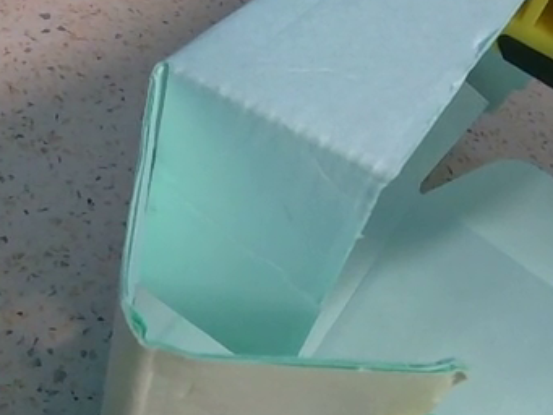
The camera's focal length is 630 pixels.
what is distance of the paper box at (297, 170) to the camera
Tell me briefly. That's 9.3 cm.
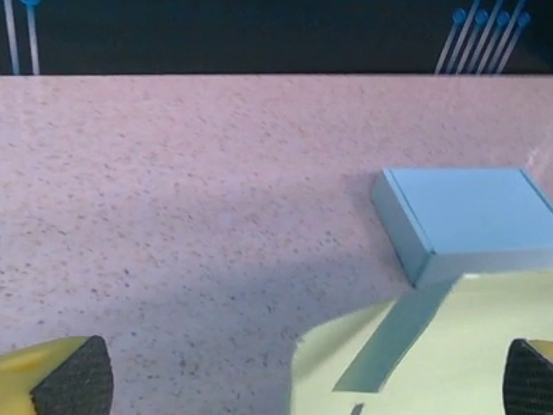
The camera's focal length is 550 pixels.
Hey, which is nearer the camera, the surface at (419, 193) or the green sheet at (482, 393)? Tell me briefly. The green sheet at (482, 393) is closest.
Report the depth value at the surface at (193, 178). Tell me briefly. The depth is 49.6 cm.
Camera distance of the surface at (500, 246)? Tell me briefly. The depth is 44.2 cm.
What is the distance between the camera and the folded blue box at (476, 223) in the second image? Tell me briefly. About 45.6 cm.
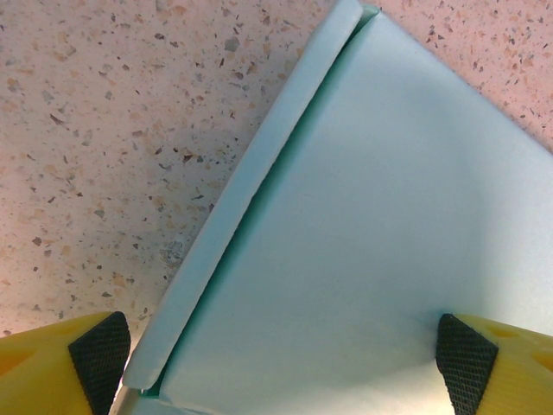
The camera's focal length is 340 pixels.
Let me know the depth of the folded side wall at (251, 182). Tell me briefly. That's 7.5 cm.
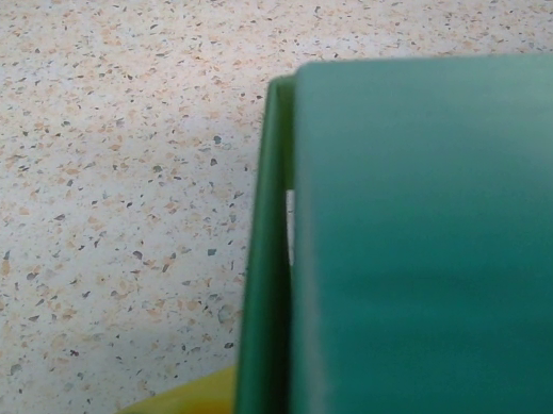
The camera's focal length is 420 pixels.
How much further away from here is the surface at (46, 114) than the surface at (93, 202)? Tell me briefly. The surface at (46, 114) sits 3.0 cm further back.
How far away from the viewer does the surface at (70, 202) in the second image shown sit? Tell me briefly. Around 44.9 cm.
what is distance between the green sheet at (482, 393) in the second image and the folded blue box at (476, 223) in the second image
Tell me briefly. Best guess: 22.8 cm.
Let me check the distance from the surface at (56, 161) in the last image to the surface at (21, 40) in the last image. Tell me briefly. ~9.3 cm
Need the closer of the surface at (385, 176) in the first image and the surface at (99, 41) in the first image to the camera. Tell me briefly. the surface at (385, 176) in the first image
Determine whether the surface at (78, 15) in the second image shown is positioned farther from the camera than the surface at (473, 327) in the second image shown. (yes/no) yes
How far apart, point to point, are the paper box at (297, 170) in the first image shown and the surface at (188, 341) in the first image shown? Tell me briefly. approx 4.1 cm
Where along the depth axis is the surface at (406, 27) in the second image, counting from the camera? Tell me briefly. It's roughly 66.6 cm from the lens.
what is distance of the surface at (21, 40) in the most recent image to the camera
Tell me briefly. Depth: 22.1 cm.
